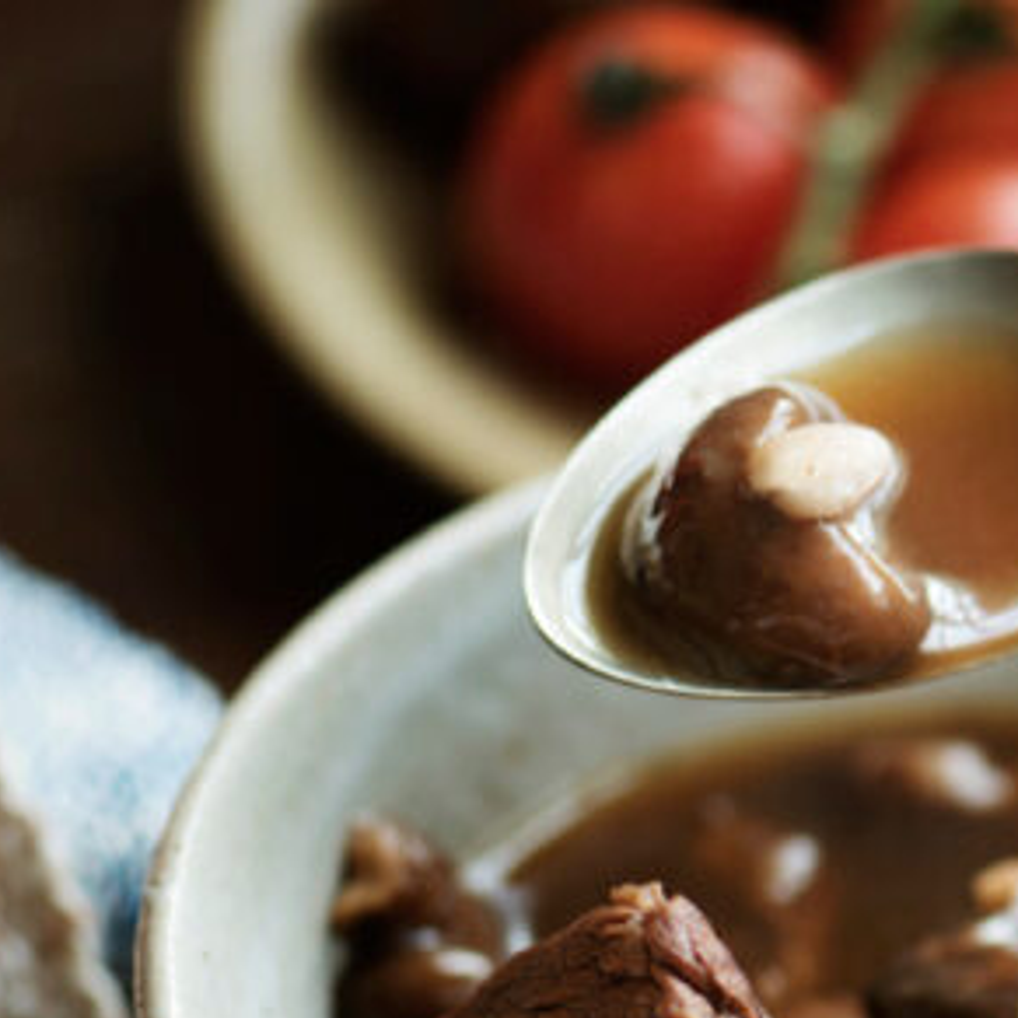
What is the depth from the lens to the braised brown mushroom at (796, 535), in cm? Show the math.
Edges: (623, 589), (927, 591)
Real size across the view ≈ 2.4 cm
Apparent size = √((927 − 623)² + (591 − 589)²) = 304 px
Focal length ≈ 4290 px
Depth = focal length × real size ÷ apparent size = 4290 × 2.4 ÷ 304 = 33.9 cm
